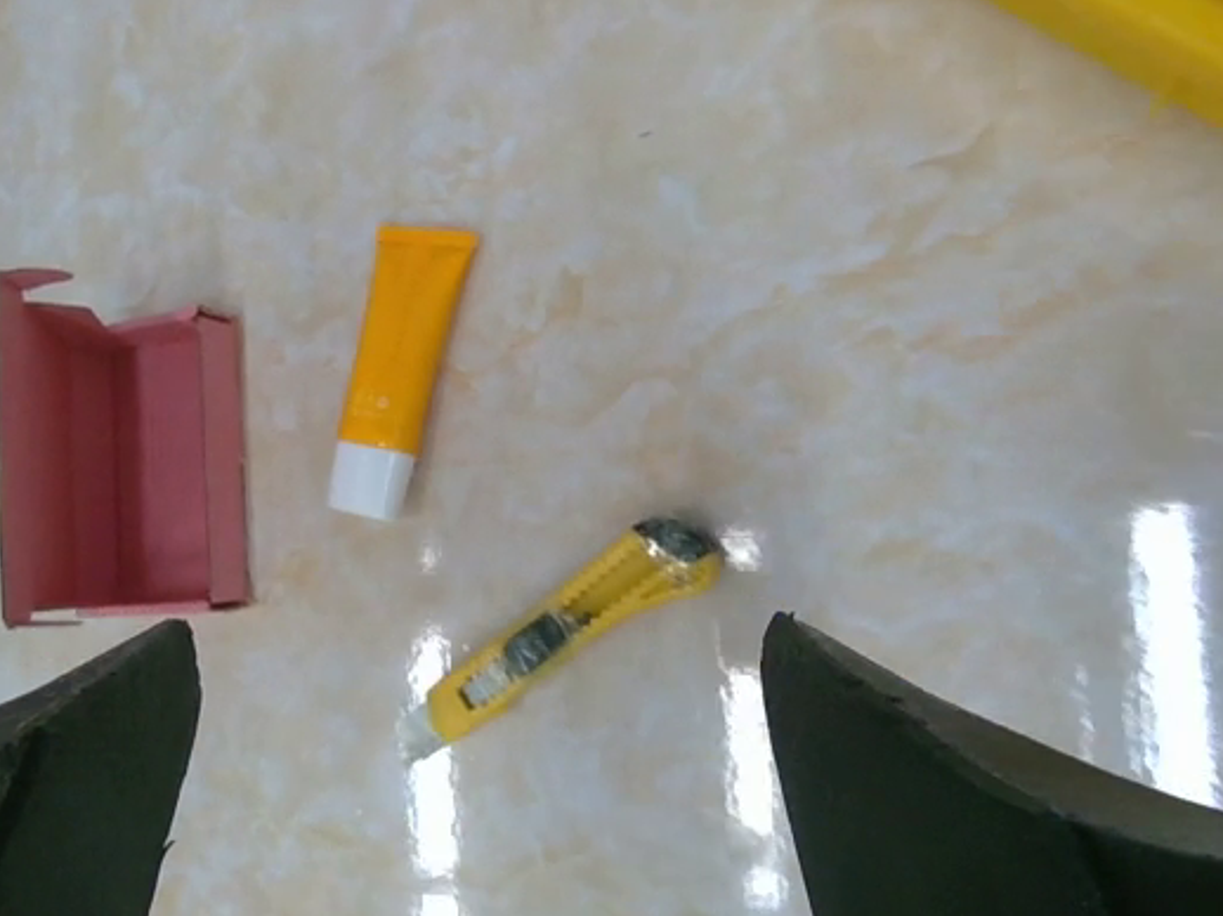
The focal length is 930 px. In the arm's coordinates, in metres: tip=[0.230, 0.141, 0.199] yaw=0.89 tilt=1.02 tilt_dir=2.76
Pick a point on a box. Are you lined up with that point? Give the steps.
Box: at (116, 416)
Spot straight below the gripper: (727, 610)
Gap right in the picture ~ -0.273 m
Gap up in the picture ~ 0.085 m
Picture right, in the arm's axes = (cos(yaw), sin(yaw)) = (cos(0.89), sin(0.89)) = (0.629, 0.777)
Picture up, in the arm's axes = (-sin(yaw), cos(yaw)) = (-0.777, 0.629)
Move = gap right * picture right + gap up * picture up = -0.273 * (0.629, 0.777) + 0.085 * (-0.777, 0.629) = (-0.238, -0.159) m
Target = tip + move = (0.230, 0.141) + (-0.238, -0.159) = (-0.008, -0.018) m
Distance to move = sqrt((-0.238)**2 + (-0.159)**2) = 0.286 m
Lined up (within 0.02 m)? 0.286 >= 0.02, so no
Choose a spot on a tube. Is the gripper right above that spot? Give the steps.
Tube: at (421, 263)
Spot straight below the gripper: (727, 610)
Gap right in the picture ~ -0.115 m
Gap up in the picture ~ 0.135 m
Picture right, in the arm's axes = (cos(yaw), sin(yaw)) = (cos(0.89), sin(0.89)) = (0.629, 0.777)
Picture up, in the arm's axes = (-sin(yaw), cos(yaw)) = (-0.777, 0.629)
Move = gap right * picture right + gap up * picture up = -0.115 * (0.629, 0.777) + 0.135 * (-0.777, 0.629) = (-0.177, -0.004) m
Target = tip + move = (0.230, 0.141) + (-0.177, -0.004) = (0.053, 0.137) m
Distance to move = sqrt((-0.177)**2 + (-0.004)**2) = 0.177 m
Lined up (within 0.02 m)? 0.177 >= 0.02, so no
